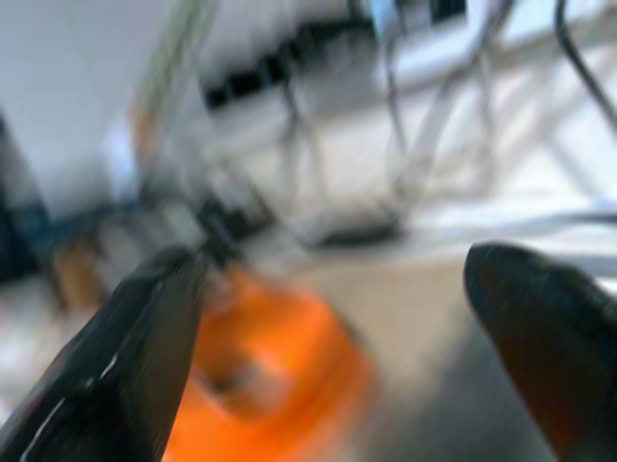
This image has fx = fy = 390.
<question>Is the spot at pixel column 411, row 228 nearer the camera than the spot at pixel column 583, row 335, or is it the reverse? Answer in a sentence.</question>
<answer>The spot at pixel column 583, row 335 is in front.</answer>
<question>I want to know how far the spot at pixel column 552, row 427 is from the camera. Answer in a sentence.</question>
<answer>I'd estimate 7.1 centimetres.</answer>
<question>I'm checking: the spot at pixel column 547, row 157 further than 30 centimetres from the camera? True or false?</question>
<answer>True.</answer>
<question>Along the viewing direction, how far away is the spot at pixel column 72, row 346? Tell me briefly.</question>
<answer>Approximately 6.1 centimetres.</answer>
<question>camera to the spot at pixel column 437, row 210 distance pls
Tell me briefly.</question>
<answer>Around 52.6 centimetres.</answer>
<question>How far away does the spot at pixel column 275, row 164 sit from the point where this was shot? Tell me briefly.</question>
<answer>Somewhere near 74.8 centimetres.</answer>
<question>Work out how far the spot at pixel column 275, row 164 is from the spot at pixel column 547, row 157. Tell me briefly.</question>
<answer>46.5 centimetres or so.</answer>
